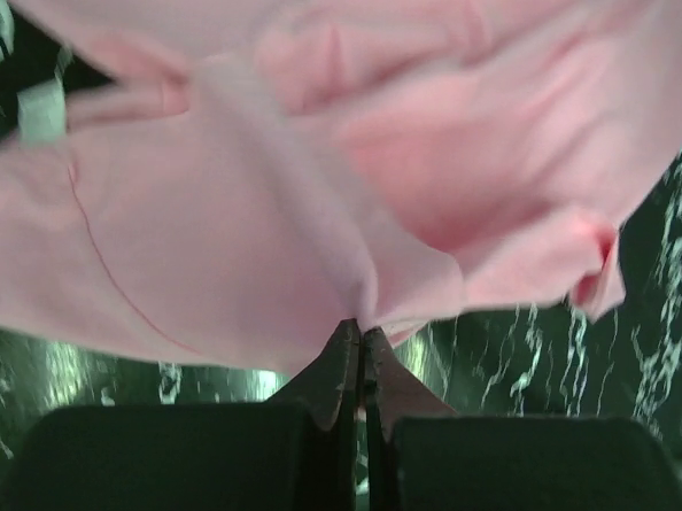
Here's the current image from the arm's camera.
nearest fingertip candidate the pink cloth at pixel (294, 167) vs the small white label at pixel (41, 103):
pink cloth
